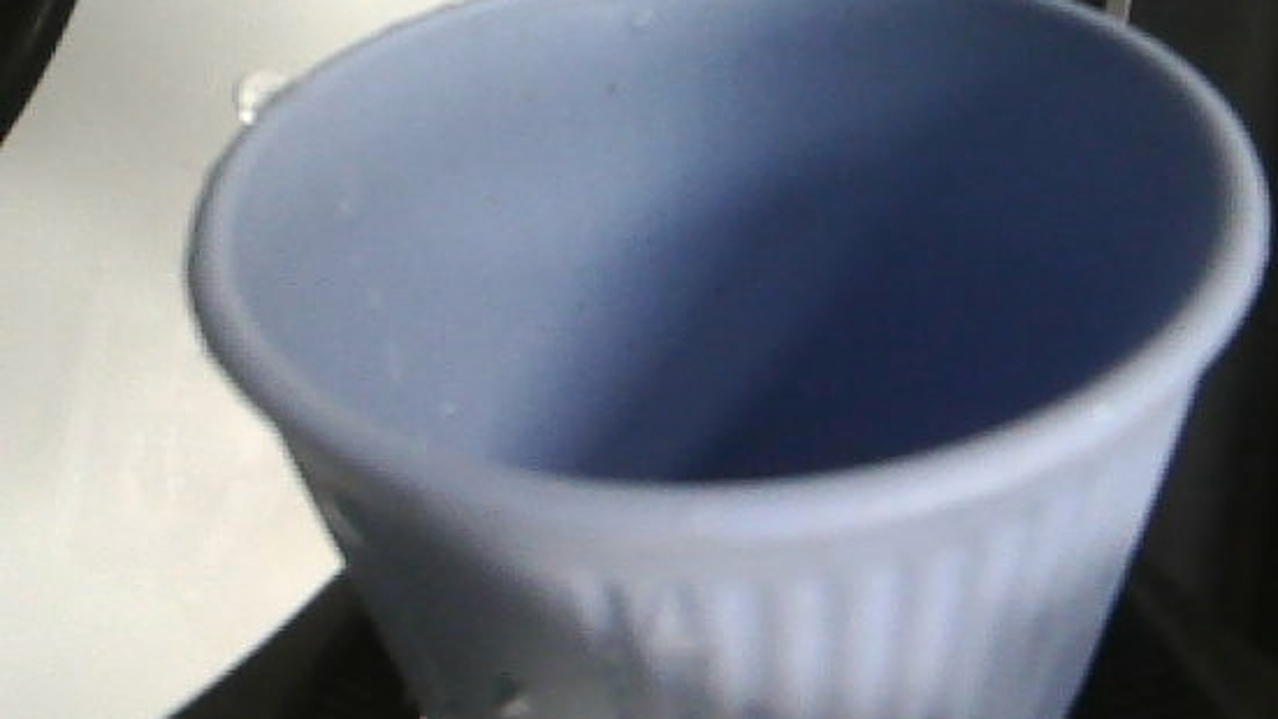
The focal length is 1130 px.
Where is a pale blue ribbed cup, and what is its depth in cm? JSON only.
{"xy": [724, 332], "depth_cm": 14.6}
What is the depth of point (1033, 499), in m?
0.07
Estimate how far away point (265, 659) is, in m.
0.09
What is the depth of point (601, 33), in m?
0.12
